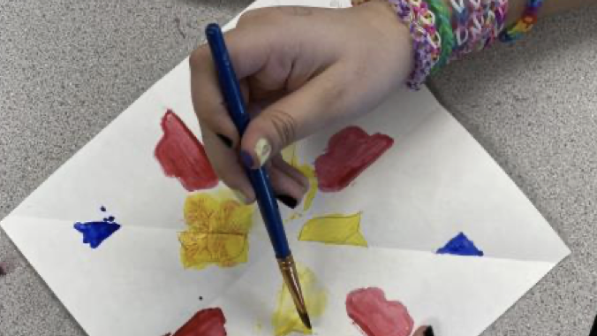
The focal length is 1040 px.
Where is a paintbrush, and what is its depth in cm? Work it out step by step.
Location: (256, 175)
Opposite edges: (208, 24), (309, 329)
Size in the image = sqrt((309 - 208)^2 + (329 - 24)^2) = 321 px
Physical size ≈ 16.5 cm
Distance = focal length * physical size / size in the image = 1040 * 16.5 / 321 = 53.5 cm
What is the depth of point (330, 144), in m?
0.598
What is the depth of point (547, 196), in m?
0.593
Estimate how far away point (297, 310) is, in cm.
57.8
